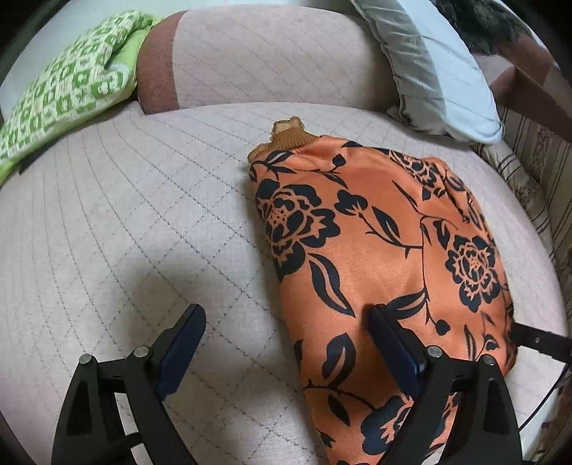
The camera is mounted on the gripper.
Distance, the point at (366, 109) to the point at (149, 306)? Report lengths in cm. 49.2 centimetres
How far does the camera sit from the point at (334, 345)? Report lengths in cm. 10.1 centimetres
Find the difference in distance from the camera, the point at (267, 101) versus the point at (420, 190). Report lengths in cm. 18.0 centimetres
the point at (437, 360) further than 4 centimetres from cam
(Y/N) Y
